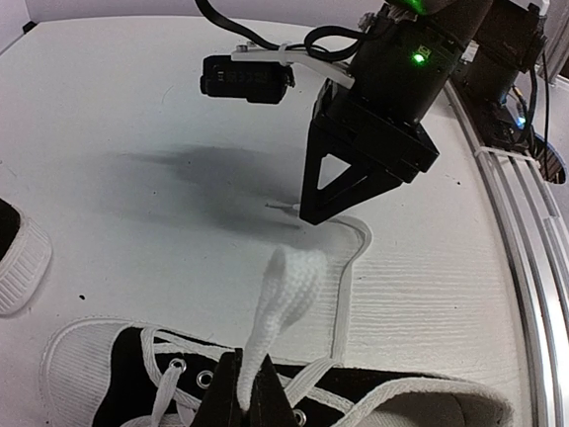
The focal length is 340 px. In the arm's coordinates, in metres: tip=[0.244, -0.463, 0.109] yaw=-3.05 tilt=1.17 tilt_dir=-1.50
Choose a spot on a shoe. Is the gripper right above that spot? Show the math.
Shoe: pixel (115, 376)
Going straight down, the gripper lands at: (243, 398)
Gap right in the picture ≈ -0.064 m
Gap up in the picture ≈ 0.001 m
Picture right, in the arm's axes = (cos(yaw), sin(yaw)) = (cos(-3.05), sin(-3.05)) = (-0.996, -0.091)
Picture up, in the arm's axes = (-sin(yaw), cos(yaw)) = (0.091, -0.996)
Move = gap right × picture right + gap up × picture up = -0.064 × (-0.996, -0.091) + 0.001 × (0.091, -0.996) = (0.064, 0.005) m
Target = tip + move = (0.244, -0.463) + (0.064, 0.005) = (0.308, -0.458) m
Length of the move = √(0.064² + 0.005²) = 0.064 m
Lined up (within 0.02 m)? 0.064 ≥ 0.02, so no
